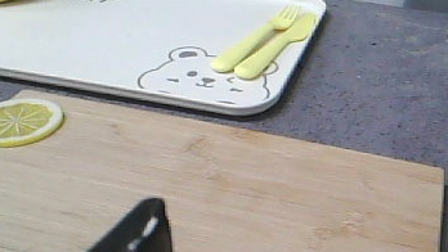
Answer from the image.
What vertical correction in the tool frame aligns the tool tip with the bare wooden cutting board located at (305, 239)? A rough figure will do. down by 6 inches
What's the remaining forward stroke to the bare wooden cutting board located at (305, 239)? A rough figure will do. 8 inches
